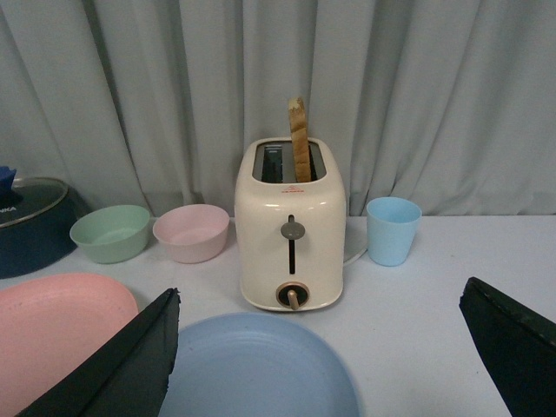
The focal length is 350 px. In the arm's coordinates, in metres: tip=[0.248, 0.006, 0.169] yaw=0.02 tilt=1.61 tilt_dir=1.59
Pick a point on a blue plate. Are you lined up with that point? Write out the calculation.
Blue plate: pixel (246, 364)
Going straight down, the gripper lands: below the picture
Error right in the picture ≈ -0.050 m
Error up in the picture ≈ 0.170 m
Picture right, in the arm's axes = (cos(yaw), sin(yaw)) = (cos(0.02), sin(0.02)) = (1.000, 0.020)
Picture up, in the arm's axes = (-sin(yaw), cos(yaw)) = (-0.020, 1.000)
Move = error right × picture right + error up × picture up = -0.050 × (1.000, 0.020) + 0.170 × (-0.020, 1.000) = (-0.053, 0.169) m
Goal = tip + move = (0.248, 0.006) + (-0.053, 0.169) = (0.195, 0.175) m
Length of the move = √((-0.053)² + 0.169²) = 0.177 m
Lined up (within 0.02 m)? 0.177 ≥ 0.02, so no
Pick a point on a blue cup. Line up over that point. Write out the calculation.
Blue cup: pixel (394, 223)
Going straight down, the gripper lands: below the picture
Error right in the picture ≈ 0.140 m
Error up in the picture ≈ 0.319 m
Picture right, in the arm's axes = (cos(yaw), sin(yaw)) = (cos(0.02), sin(0.02)) = (1.000, 0.020)
Picture up, in the arm's axes = (-sin(yaw), cos(yaw)) = (-0.020, 1.000)
Move = error right × picture right + error up × picture up = 0.140 × (1.000, 0.020) + 0.319 × (-0.020, 1.000) = (0.134, 0.322) m
Goal = tip + move = (0.248, 0.006) + (0.134, 0.322) = (0.382, 0.328) m
Length of the move = √(0.134² + 0.322²) = 0.349 m
Lined up before moving (within 0.02 m)? 0.349 ≥ 0.02, so no
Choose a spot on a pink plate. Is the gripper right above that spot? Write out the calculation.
Pink plate: pixel (56, 317)
Going straight down, the gripper lands: below the picture
Error right in the picture ≈ -0.290 m
Error up in the picture ≈ 0.238 m
Picture right, in the arm's axes = (cos(yaw), sin(yaw)) = (cos(0.02), sin(0.02)) = (1.000, 0.020)
Picture up, in the arm's axes = (-sin(yaw), cos(yaw)) = (-0.020, 1.000)
Move = error right × picture right + error up × picture up = -0.290 × (1.000, 0.020) + 0.238 × (-0.020, 1.000) = (-0.295, 0.232) m
Goal = tip + move = (0.248, 0.006) + (-0.295, 0.232) = (-0.047, 0.238) m
Length of the move = √((-0.295)² + 0.232²) = 0.375 m
Lined up (within 0.02 m)? 0.375 ≥ 0.02, so no
